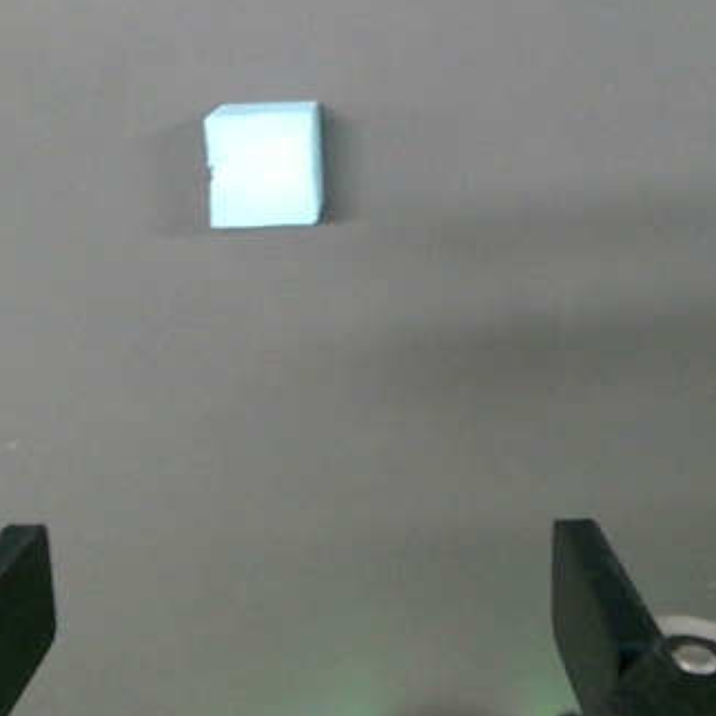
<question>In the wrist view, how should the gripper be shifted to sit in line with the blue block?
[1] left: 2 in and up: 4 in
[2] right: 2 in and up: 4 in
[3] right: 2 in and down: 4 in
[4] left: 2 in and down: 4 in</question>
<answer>1</answer>
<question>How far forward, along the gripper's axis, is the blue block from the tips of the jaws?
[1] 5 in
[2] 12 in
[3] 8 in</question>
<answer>2</answer>
